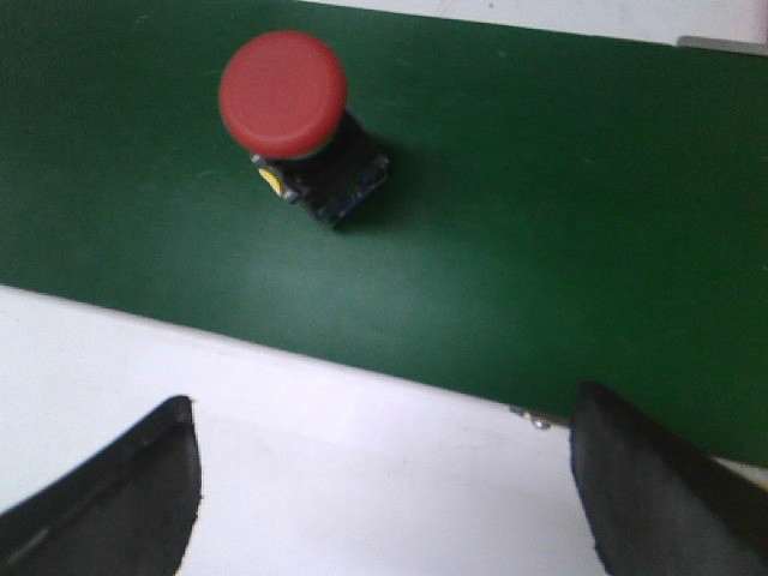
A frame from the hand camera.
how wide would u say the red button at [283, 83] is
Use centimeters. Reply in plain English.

About 3.5cm, judging by the image.

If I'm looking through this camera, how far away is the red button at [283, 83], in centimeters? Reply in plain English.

I'd estimate 16.0cm.

